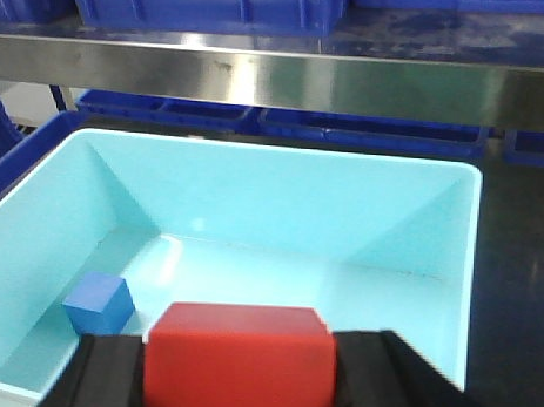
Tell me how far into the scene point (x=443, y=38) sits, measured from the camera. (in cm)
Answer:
58.8 cm from the camera.
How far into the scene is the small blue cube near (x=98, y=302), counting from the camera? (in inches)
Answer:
I'd say 16.1 in.
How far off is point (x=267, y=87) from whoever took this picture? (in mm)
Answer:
About 593 mm from the camera.
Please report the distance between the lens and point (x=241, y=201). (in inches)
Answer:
About 18.5 in from the camera.
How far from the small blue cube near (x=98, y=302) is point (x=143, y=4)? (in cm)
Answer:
It's about 39.9 cm.
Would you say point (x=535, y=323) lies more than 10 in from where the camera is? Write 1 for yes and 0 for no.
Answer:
1
